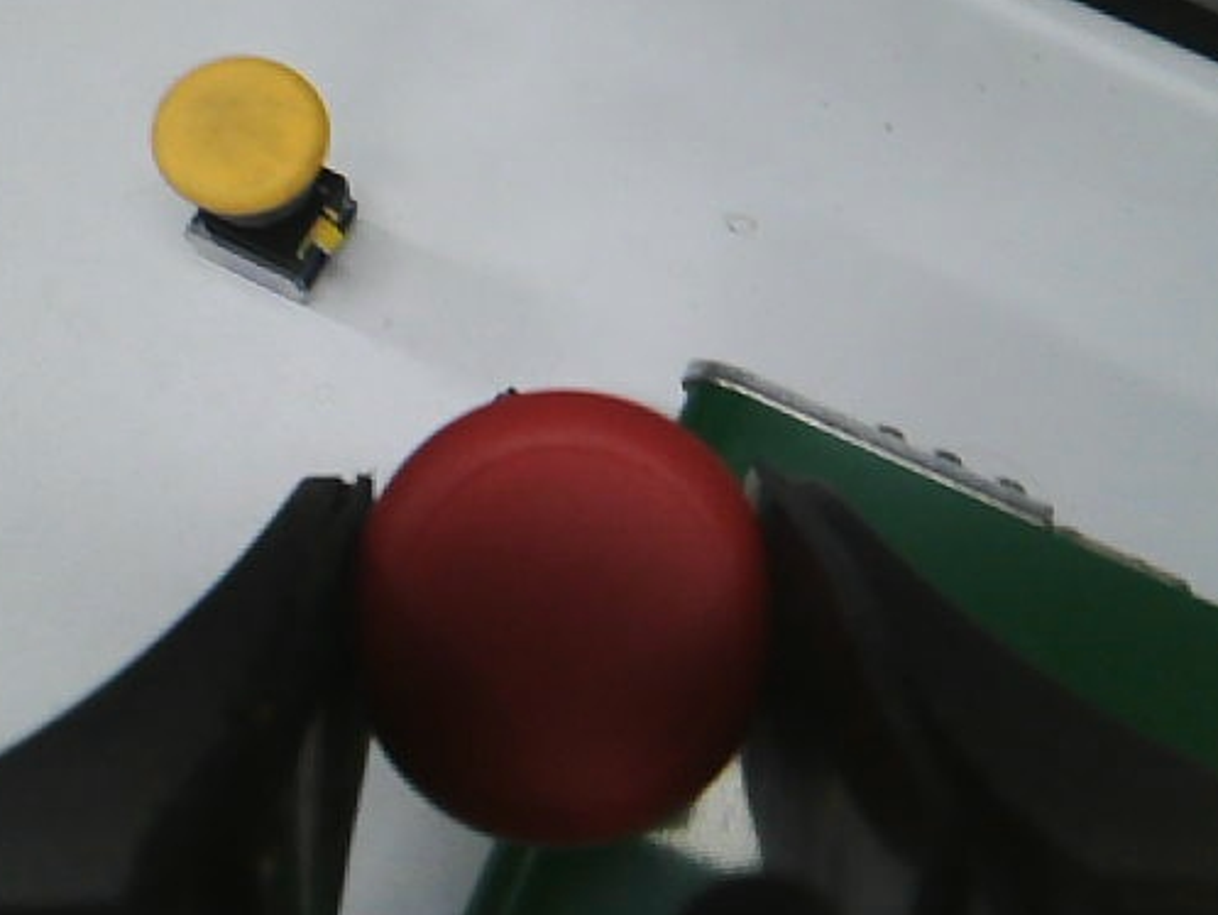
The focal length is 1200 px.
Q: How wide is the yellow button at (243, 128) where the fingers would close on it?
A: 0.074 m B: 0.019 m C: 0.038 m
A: C: 0.038 m
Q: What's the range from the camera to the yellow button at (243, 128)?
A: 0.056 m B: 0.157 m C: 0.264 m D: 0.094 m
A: C: 0.264 m
